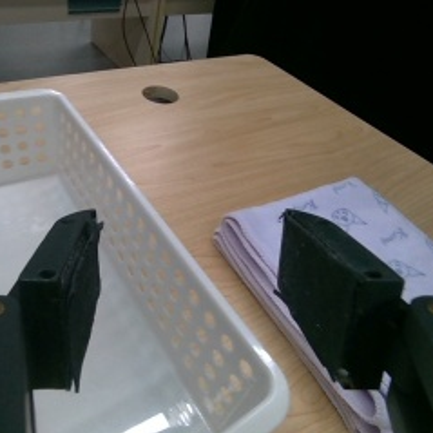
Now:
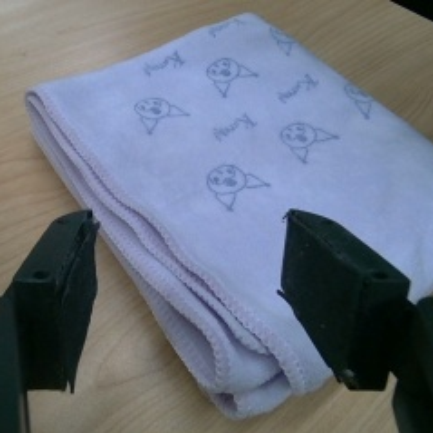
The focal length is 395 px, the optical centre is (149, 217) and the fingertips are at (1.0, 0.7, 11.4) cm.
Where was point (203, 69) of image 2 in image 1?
[330, 214]
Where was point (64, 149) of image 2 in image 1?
[254, 258]
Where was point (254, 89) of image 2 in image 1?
[364, 233]
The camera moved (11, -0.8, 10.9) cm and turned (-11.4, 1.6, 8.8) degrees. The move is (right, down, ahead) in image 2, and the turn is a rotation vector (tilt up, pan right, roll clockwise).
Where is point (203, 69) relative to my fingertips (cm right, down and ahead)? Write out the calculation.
In image 1: (330, 214)
Lens distortion: small
Without the rotation = (330, 214) rotated by (11.4, -1.6, -8.8) degrees = (313, 107)
Shift in x = 313 - 203 = 110 px
Pixels from centre = 313 - 149 = 164 px
Depth = (focal length * move right - pixels from centre * move ahead) / shift = (395 * 11 - 164 * 10.9) / 110 = (4345 - 1787.6) / 110 = 2557.4 / 110 = 23.2 cm
Right of the camera = (x - centre x) * depth / focal length = (203 - 149) * 23.2 / 395 = 3.2 cm
Down from the camera = (y - centre y) * depth / focal length = (69 - 217) * 23.2 / 395 = -8.7 cm
From the fingertips = (right, down, depth) - fingertips = (3.2, -8.7, 23.2) - (1.0, 0.7, 11.4) = (2.2, -9.4, 11.8) cm
Would the fingertips close on that exact spot? no
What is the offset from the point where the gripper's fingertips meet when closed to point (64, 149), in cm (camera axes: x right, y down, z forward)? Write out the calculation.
In image 1: (254, 258)
Lens distortion: small
Without the rotation = (254, 258) rotated by (11.4, -1.6, -8.8) degrees = (242, 164)
Shift in x = 242 - 64 = 178 px
Pixels from centre = 242 - 149 = 93 px
Depth = (focal length * move right - pixels from centre * move ahead) / shift = (395 * 11 - 93 * 10.9) / 178 = (4345 - 1013.7) / 178 = 3331.3 / 178 = 18.7 cm
Right of the camera = (x - centre x) * depth / focal length = (64 - 149) * 18.7 / 395 = -4.0 cm
Down from the camera = (y - centre y) * depth / focal length = (149 - 217) * 18.7 / 395 = -3.2 cm
From the fingertips = (right, down, depth) - fingertips = (-4.0, -3.2, 18.7) - (1.0, 0.7, 11.4) = (-5.0, -3.9, 7.3) cm
Would the fingertips close on that exact spot? no
